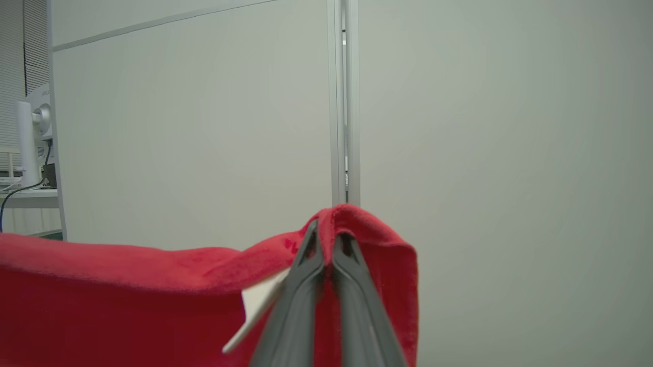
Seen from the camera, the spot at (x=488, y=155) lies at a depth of 56.5 centimetres.
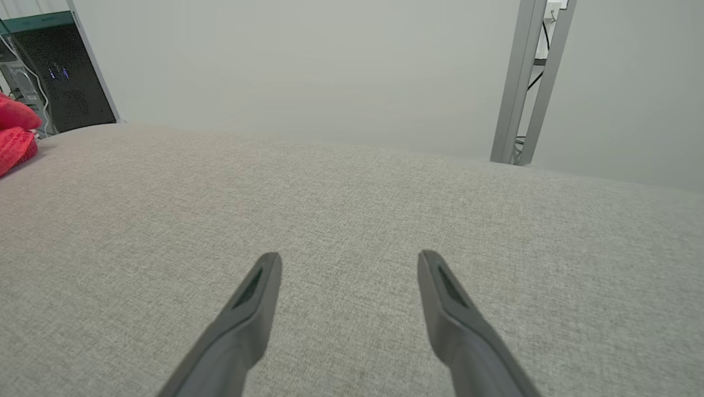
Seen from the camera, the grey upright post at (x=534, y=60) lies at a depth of 52.3 centimetres.
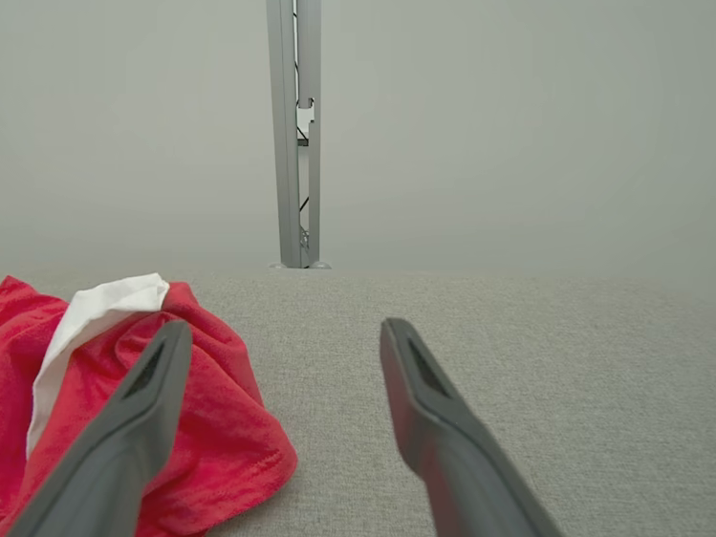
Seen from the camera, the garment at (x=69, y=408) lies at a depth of 17.5 centimetres.
